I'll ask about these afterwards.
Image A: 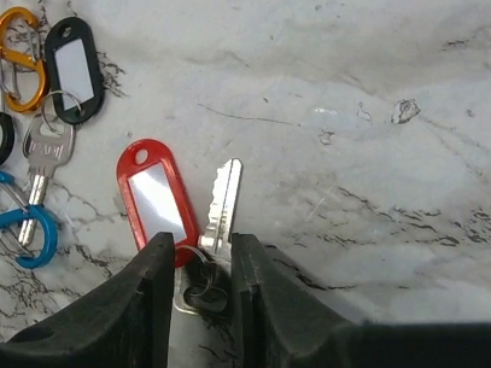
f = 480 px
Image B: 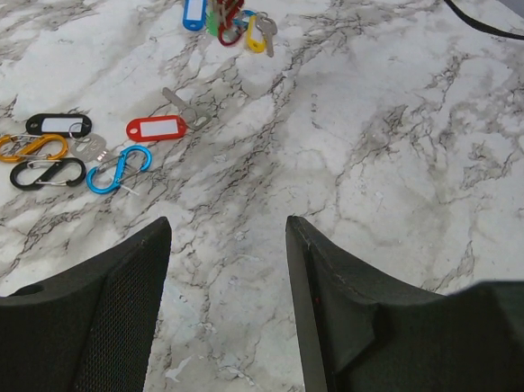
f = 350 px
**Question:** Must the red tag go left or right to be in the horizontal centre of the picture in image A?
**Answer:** right

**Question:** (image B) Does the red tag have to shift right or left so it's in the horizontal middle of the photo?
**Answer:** right

